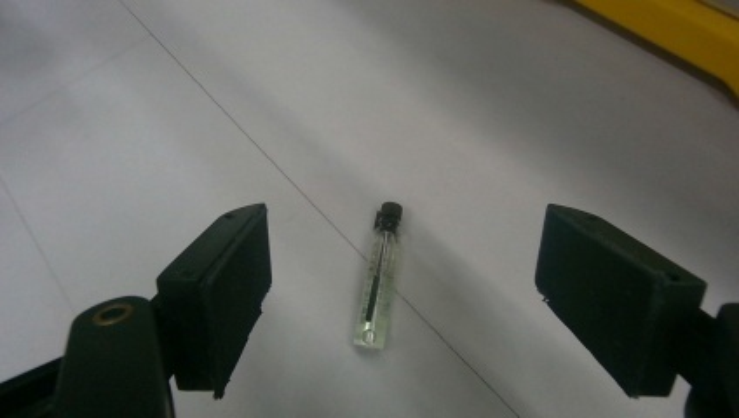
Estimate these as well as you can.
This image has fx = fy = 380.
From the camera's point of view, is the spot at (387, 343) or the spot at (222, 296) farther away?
the spot at (387, 343)

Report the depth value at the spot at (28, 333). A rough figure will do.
approximately 14 cm

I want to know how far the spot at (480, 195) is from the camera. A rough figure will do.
approximately 15 cm

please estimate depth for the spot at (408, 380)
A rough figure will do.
approximately 12 cm

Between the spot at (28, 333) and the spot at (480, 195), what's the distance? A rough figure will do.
approximately 17 cm

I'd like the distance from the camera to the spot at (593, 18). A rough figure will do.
approximately 18 cm

